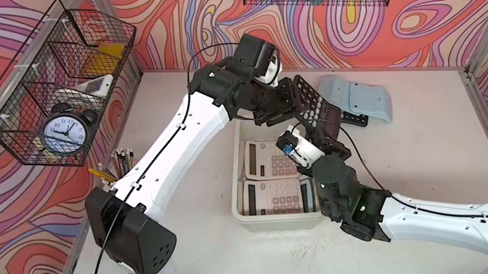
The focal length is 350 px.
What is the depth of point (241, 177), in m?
0.933
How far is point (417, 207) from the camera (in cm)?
54.3
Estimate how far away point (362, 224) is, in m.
0.590
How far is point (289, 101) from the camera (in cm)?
66.0
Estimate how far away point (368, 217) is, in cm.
58.7
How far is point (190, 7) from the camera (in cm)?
108.0
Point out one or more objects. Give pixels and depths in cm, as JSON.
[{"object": "yellow item in basket", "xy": [104, 61], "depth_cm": 79.6}, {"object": "black alarm clock", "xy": [66, 131], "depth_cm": 68.7}, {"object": "white device in basket", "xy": [100, 86], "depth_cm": 74.1}]
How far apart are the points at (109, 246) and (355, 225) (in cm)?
37.7
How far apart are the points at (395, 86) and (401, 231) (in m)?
0.713
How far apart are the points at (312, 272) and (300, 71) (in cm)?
67.7
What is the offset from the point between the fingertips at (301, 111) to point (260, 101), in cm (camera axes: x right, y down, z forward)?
-7.8, -2.1, -13.7
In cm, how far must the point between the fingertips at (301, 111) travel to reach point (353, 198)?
22.7
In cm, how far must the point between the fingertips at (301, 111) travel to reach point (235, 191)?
23.3
